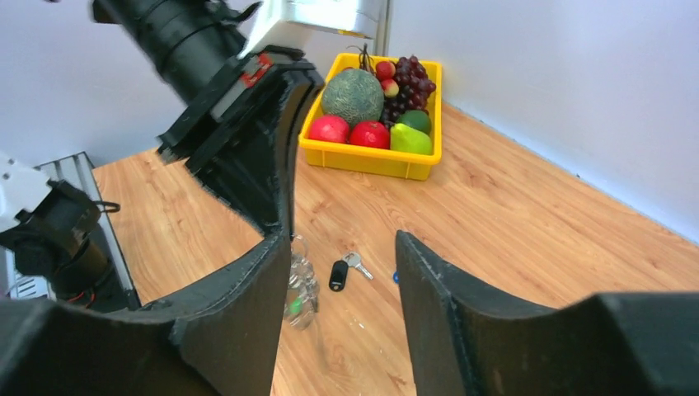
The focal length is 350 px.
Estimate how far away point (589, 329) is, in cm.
3.5
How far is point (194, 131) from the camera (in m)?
0.213
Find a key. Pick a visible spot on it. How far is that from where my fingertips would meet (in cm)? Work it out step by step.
Where the fingertips would meet: at (331, 238), depth ≈ 14.9 cm
Key: at (353, 259), depth ≈ 50.8 cm
Ahead = object depth − fingertip depth = 50.8 − 14.9 = 35.9 cm
Right of the fingertips ≈ 1.6 cm
Down from the fingertips ≈ 7.3 cm
Total distance = √(ahead² + right² + down²) = √(35.9² + 1.6² + 7.3²) = 36.7 cm
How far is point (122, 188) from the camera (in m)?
0.602
